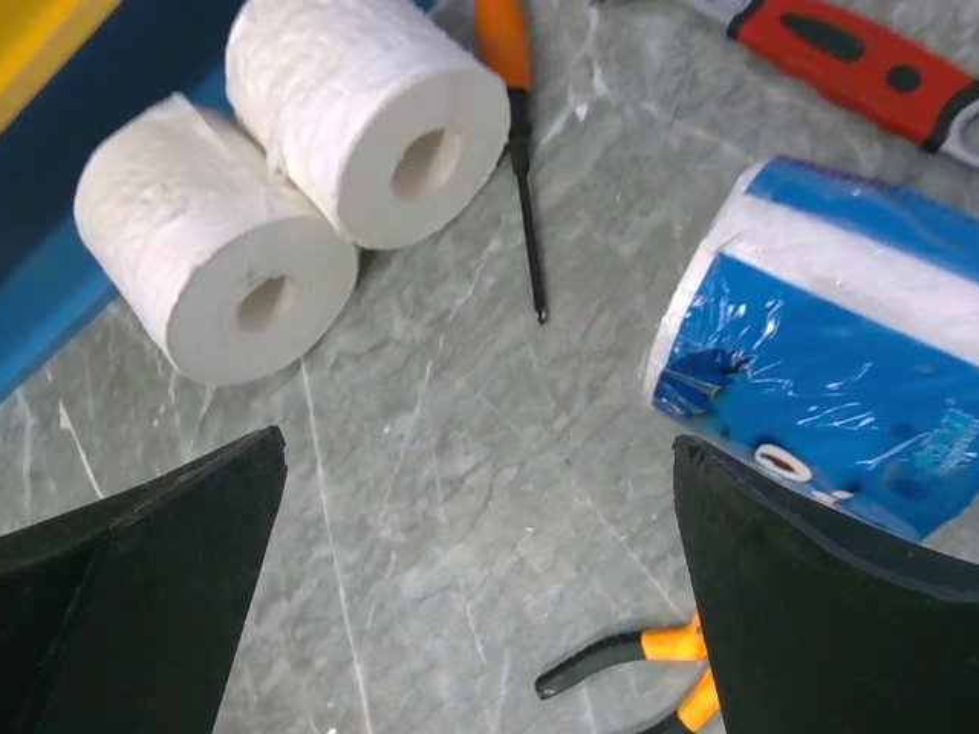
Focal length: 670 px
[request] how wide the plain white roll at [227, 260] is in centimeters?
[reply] 9.4 cm.
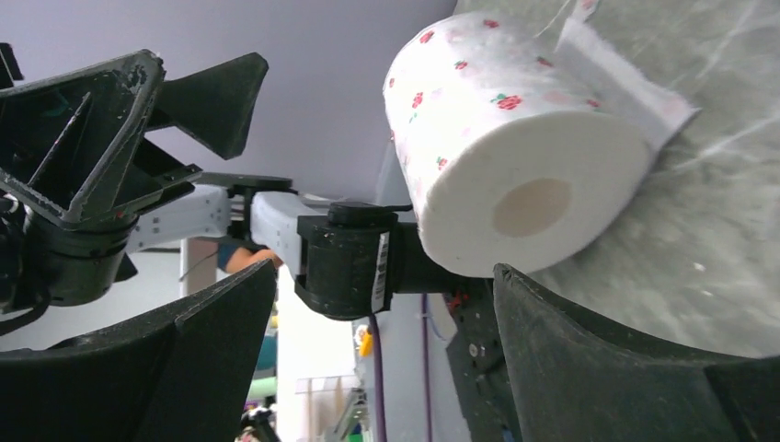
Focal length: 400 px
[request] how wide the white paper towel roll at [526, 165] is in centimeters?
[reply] 9.7 cm.
